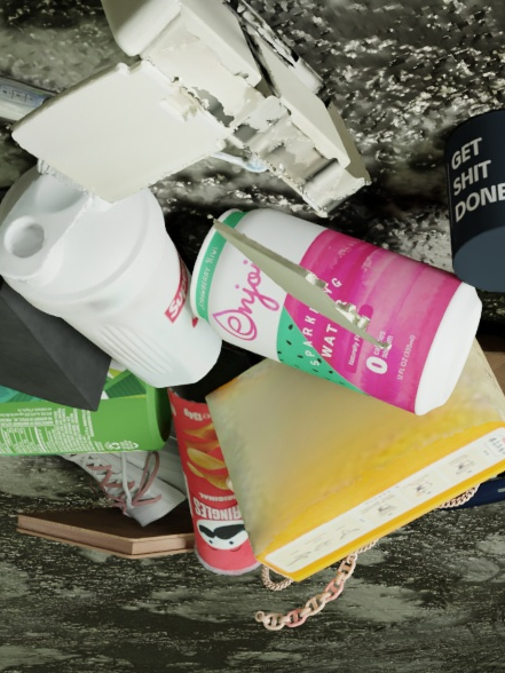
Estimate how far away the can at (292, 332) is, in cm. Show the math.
Opposite edges: (197, 255), (467, 356)
Physical size across the view ≈ 17.9 cm
Size in pixels = √((467 − 197)² + (356 − 255)²) = 288 px
Focal length ≈ 1050 px
Distance from the camera = focal length × physical size / size in pixels = 1050 × 17.9 / 288 = 65.3 cm
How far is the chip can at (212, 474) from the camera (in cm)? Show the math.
Opposite edges: (225, 344), (223, 574)
Physical size across the view ≈ 19.7 cm
Size in pixels = √((225 − 223)² + (574 − 344)²) = 230 px
Distance from the camera = focal length × physical size / size in pixels = 1050 × 19.7 / 230 = 89.9 cm
